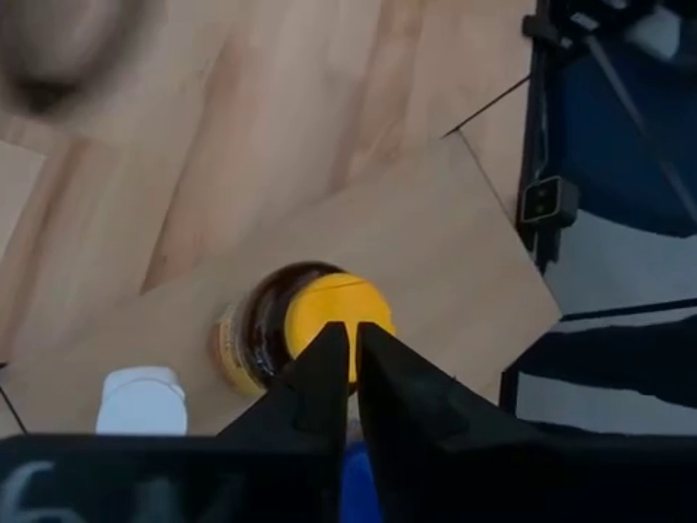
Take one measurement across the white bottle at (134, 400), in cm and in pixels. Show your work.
Actual size ≈ 3.5 cm
Edges: (102, 400), (183, 400)
Apparent size = 183 − 102 = 81 px
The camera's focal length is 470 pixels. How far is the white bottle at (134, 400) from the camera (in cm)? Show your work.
Distance from the camera = focal length × actual size / apparent size = 470 × 3.5 / 81 = 20.3 cm
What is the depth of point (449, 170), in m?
0.419
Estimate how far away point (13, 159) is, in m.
0.334
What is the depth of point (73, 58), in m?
0.364
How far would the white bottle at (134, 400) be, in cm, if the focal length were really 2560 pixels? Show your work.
Distance from the camera = focal length × actual size / apparent size = 2560 × 3.5 / 81 = 110.6 cm
